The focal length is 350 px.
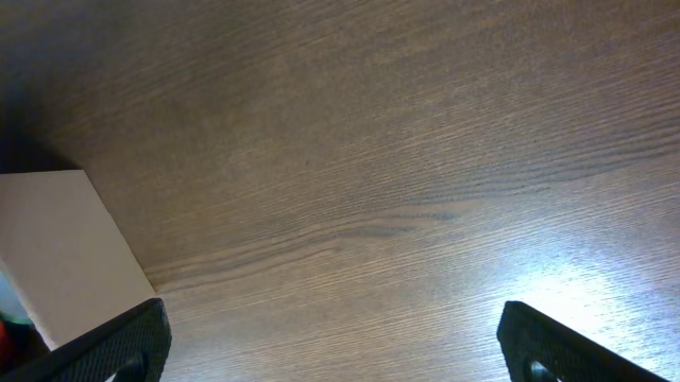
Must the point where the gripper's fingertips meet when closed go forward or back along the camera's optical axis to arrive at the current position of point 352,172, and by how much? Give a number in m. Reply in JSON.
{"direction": "forward", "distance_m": 0.193}

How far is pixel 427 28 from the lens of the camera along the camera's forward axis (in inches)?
10.54

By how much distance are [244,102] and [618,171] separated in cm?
30.2

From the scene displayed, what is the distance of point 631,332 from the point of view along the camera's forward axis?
273 mm

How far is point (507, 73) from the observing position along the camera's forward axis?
0.264 meters

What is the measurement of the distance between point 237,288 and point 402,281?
5.81 inches

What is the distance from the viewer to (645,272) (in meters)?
0.267

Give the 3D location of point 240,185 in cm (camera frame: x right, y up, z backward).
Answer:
(-8.4, 0.4, -30.1)

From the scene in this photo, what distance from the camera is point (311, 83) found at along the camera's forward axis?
11.17 inches

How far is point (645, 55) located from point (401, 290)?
0.838 ft

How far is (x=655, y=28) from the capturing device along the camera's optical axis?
248 millimetres

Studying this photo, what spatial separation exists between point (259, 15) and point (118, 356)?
0.909ft

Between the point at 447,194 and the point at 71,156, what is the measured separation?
342 millimetres

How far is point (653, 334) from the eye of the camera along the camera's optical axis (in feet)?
0.891

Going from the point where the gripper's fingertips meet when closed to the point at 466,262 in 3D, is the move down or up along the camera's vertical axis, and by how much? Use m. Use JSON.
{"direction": "down", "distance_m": 0.025}

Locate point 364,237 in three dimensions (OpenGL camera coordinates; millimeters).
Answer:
(24, -40, -293)

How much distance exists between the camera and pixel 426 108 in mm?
275

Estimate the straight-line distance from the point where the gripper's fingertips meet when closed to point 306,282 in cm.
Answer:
21.6

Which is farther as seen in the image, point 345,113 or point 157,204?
point 157,204

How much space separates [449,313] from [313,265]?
12.2cm

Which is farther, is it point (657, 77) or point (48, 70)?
point (48, 70)

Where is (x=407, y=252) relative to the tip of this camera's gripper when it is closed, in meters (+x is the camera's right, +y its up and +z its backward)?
(0.059, -0.017, -0.194)

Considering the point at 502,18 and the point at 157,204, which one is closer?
the point at 502,18

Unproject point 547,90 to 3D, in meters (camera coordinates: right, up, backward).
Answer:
(0.161, 0.076, -0.262)

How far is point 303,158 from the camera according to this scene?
0.956 feet
